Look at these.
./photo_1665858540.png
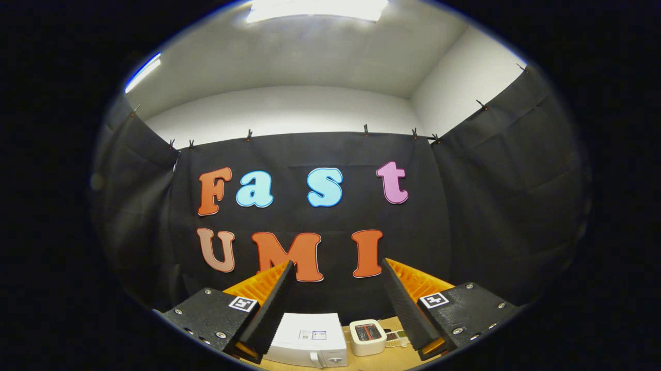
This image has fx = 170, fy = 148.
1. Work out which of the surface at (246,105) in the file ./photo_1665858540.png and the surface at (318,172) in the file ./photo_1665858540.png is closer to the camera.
The surface at (318,172) in the file ./photo_1665858540.png
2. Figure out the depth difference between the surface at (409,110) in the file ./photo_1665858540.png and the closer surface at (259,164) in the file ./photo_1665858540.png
1.34 m
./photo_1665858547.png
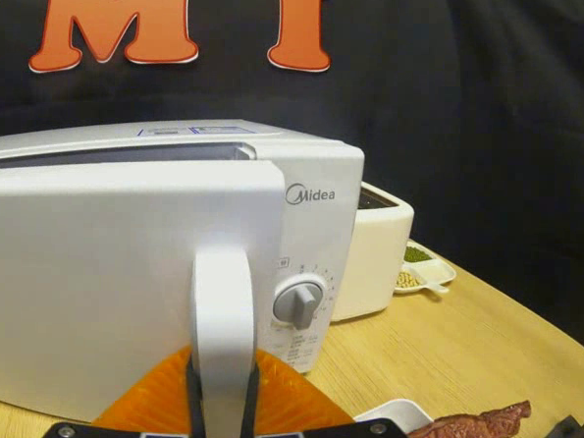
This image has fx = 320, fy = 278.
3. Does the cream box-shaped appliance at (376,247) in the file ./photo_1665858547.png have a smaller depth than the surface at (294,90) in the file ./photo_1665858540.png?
Yes
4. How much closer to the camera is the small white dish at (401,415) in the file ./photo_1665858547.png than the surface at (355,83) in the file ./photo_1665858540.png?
1.80 m
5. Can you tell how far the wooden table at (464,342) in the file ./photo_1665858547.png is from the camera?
0.34 m
